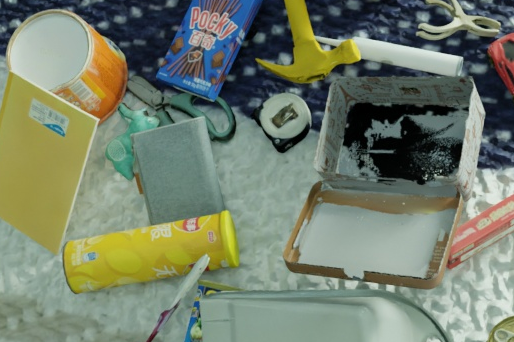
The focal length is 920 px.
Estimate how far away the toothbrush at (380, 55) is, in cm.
117.0
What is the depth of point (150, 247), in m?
1.109
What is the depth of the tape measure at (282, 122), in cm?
117.2
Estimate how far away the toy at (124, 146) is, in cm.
121.5
